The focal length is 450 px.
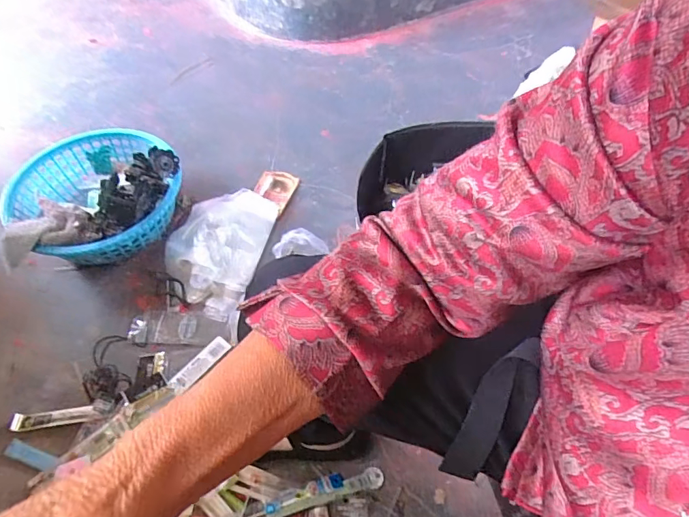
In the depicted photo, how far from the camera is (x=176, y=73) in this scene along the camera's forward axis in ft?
4.098

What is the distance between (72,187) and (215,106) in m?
0.405

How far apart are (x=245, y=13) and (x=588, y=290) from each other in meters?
1.467

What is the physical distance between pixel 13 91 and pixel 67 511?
149.2cm

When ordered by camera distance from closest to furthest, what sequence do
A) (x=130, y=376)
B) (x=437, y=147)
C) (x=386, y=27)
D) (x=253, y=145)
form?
(x=130, y=376) < (x=437, y=147) < (x=253, y=145) < (x=386, y=27)

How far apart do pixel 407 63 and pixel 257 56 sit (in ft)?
1.436

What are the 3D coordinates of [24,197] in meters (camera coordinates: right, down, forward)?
(-0.630, -0.120, 0.881)

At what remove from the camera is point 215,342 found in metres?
0.775

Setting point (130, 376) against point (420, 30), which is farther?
point (420, 30)

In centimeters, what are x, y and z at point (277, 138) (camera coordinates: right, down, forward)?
(-16.6, -29.3, 110.5)

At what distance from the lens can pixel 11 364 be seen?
78.6cm

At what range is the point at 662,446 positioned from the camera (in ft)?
0.610

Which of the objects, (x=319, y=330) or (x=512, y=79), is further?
(x=512, y=79)

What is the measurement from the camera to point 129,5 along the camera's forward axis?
1516mm

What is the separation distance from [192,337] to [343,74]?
2.746ft

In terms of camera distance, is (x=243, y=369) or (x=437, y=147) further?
(x=437, y=147)

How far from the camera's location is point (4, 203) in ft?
2.789

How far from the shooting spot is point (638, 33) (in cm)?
17.2

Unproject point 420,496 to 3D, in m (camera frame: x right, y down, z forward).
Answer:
(0.109, 0.340, 0.643)

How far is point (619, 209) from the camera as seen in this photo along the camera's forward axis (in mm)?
187

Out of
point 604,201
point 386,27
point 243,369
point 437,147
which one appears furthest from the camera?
point 386,27

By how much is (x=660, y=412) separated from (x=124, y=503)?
0.213 m

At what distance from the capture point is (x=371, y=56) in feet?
4.347
